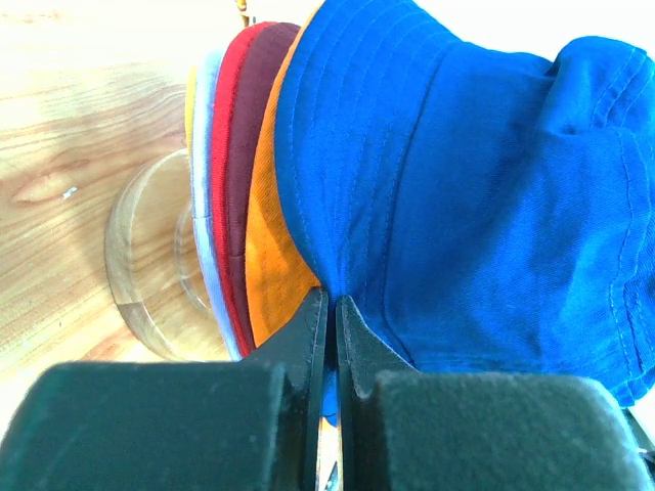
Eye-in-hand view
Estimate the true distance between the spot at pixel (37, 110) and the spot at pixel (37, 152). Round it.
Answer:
My estimate is 2 centimetres.
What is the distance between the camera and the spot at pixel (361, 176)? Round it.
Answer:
Roughly 16 centimetres.
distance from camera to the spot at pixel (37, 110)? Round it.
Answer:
Depth: 20 centimetres.
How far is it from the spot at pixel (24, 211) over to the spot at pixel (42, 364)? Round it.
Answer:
Somewhere around 8 centimetres.
